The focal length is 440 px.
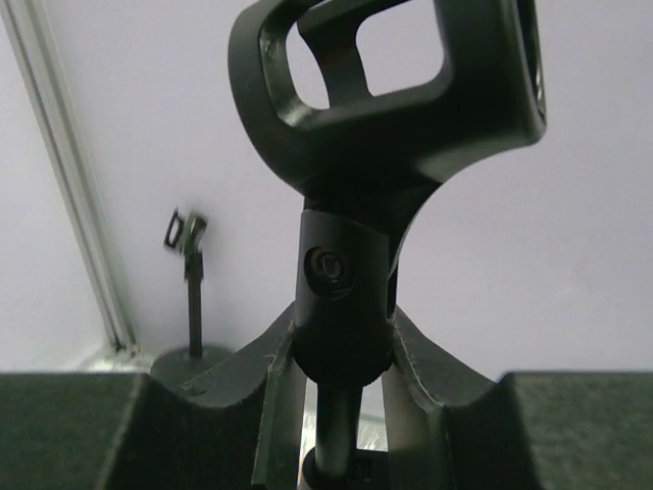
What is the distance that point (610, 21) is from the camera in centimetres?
32.3

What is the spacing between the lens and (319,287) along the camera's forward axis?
0.099 m

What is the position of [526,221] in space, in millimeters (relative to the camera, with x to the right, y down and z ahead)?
(192, -23, 408)

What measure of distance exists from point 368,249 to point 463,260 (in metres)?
0.380

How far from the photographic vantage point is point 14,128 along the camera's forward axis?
20.29 inches

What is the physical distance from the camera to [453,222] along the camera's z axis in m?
0.435

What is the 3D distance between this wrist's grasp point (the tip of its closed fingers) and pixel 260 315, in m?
0.446

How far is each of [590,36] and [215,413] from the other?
405 millimetres

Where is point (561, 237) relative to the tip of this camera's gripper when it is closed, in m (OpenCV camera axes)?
(0.216, -0.028, 0.253)

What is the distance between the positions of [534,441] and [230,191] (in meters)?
0.506

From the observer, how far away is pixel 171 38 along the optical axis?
1.518 feet

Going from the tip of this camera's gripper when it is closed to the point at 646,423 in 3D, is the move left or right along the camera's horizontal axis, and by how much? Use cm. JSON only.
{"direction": "right", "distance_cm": 1.6}

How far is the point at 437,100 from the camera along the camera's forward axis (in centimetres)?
7.4

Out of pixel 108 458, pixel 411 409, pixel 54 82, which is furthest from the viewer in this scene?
pixel 54 82

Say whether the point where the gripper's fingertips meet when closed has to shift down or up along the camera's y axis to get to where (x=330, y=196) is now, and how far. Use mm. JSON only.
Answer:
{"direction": "up", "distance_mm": 30}

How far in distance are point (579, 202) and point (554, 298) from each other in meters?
0.102

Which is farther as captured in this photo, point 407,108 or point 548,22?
point 548,22

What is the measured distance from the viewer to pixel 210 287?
590 mm

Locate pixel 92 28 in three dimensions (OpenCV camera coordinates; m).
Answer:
(-0.253, -0.235, 0.490)

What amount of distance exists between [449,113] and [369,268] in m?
0.036

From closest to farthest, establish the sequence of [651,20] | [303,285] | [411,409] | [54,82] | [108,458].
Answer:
[108,458] < [411,409] < [303,285] < [651,20] < [54,82]

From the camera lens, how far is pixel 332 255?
0.094 m

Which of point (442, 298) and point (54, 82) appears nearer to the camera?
point (442, 298)

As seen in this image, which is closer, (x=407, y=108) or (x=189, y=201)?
(x=407, y=108)

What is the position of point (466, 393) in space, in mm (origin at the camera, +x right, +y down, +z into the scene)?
(23, 25, 71)

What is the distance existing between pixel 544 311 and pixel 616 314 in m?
0.066

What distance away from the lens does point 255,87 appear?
0.088m
